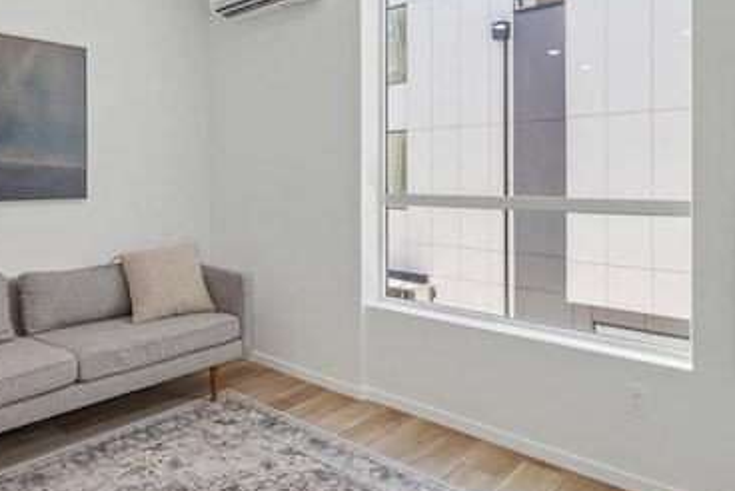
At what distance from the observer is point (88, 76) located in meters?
3.18

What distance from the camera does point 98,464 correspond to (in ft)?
8.11

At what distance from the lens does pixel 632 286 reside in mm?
2665

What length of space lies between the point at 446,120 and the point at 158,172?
1900mm

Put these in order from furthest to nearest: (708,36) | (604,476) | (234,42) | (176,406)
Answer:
(234,42) > (176,406) > (604,476) > (708,36)

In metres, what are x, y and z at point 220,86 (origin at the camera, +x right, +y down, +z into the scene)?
(-1.04, -1.11, 3.84)

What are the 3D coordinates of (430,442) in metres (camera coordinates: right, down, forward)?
(0.27, 0.91, 2.90)

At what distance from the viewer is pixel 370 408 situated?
3.27 m

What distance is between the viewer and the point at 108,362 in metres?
2.63

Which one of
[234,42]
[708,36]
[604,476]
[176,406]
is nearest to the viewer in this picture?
[708,36]

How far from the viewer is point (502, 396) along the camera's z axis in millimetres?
2881

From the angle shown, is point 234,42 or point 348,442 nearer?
point 348,442

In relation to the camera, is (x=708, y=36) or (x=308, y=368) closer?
(x=708, y=36)

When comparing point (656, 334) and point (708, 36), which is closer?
point (708, 36)

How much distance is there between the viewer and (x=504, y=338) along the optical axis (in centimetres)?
284

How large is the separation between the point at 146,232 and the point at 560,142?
2514mm

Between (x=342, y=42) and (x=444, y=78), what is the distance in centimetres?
61

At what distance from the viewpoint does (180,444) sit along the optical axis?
270 centimetres

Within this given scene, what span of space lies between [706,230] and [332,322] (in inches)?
75.6

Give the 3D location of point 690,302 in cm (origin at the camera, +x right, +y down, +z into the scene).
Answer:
(123, 20, 247)

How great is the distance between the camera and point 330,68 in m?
3.26

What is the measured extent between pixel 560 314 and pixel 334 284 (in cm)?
122

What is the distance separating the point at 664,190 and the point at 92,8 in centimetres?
316
